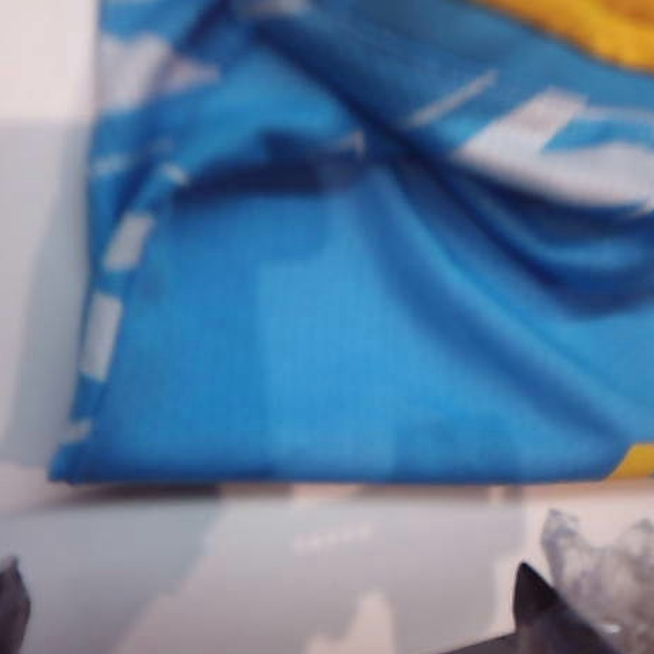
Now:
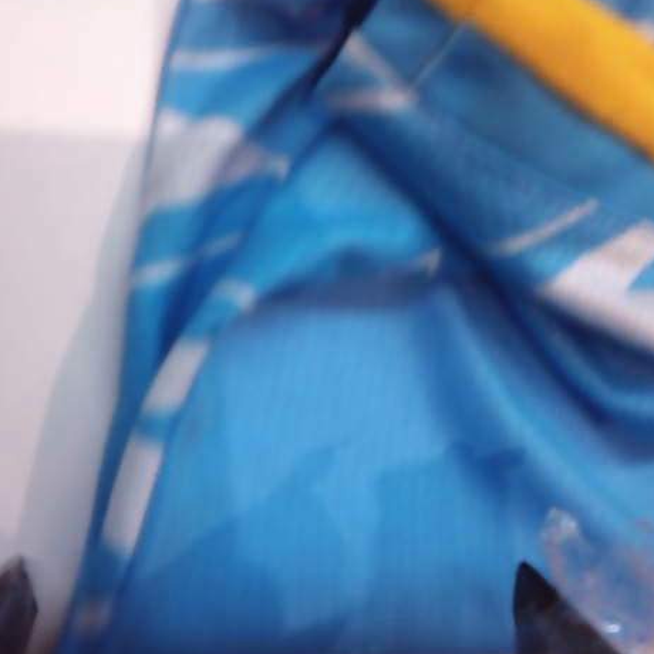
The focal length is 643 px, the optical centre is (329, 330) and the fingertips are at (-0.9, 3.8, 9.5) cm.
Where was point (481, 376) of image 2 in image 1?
[423, 245]
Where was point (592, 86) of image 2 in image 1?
out of view
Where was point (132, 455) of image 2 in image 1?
[97, 307]
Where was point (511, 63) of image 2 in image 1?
out of view
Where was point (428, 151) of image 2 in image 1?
[330, 43]
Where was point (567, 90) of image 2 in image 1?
out of view
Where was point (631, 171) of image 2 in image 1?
[529, 44]
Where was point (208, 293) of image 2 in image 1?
[148, 175]
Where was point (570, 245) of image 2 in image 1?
[477, 114]
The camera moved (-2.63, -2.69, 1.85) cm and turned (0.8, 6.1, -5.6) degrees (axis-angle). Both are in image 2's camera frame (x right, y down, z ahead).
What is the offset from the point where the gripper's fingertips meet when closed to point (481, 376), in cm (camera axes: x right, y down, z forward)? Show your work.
Match in image 1: (423, 245)
Lens distortion: small
Without the rotation = (423, 245) rotated by (-0.8, -6.1, 5.6) degrees = (361, 261)
Parallax in x = 361 − 481 = -120 px
Pixels from centre = 361 − 329 = 32 px
Depth = (focal length × move right − pixels from centre × move ahead) ÷ parallax = (643 × (-2.63) − 32 × 1.85) ÷ (-120) = (-1691.09 − 59.2) ÷ (-120) = -1750.29 ÷ (-120) = 14.6 cm
Right of the camera = (x − centre x) × depth ÷ focal length = (481 − 329) × 14.6 ÷ 643 = 3.5 cm
Down from the camera = (y − centre y) × depth ÷ focal length = (376 − 330) × 14.6 ÷ 643 = 1.0 cm
From the fingertips = (right, down, depth) − fingertips = (3.5, 1.0, 14.6) − (-0.9, 3.8, 9.5) = (4.4, -2.8, 5.1) cm
Between the fingers? no
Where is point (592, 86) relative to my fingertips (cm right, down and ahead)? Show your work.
Match in image 1: out of view, so can't triangulate
Depth ≈ 11.3 cm
Right of the camera = (x − centre x) × depth ÷ focal length = (592 − 329) × 11.3 ÷ 643 = 4.6 cm
Down from the camera = (y − centre y) × depth ÷ focal length = (86 − 330) × 11.3 ÷ 643 = -4.3 cm
From the fingertips = (right, down, depth) − fingertips = (4.6, -4.3, 11.3) − (-0.9, 3.8, 9.5) = (5.5, -8.1, 1.8) cm
Between the fingers? no
